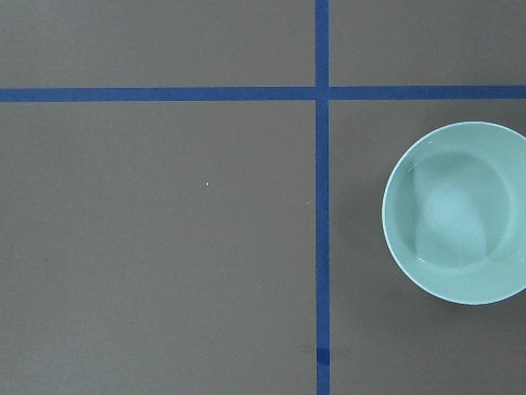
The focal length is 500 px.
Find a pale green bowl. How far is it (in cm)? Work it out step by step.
Location: (472, 211)
Edges: (473, 122), (473, 304)
Size in the image = 304 - 122 = 182 px
True size ~ 12.7 cm
Depth = focal length * true size / size in the image = 500 * 12.7 / 182 = 34.9 cm
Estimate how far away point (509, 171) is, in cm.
37.1
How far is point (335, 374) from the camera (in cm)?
38.1
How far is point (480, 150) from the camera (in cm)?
36.9
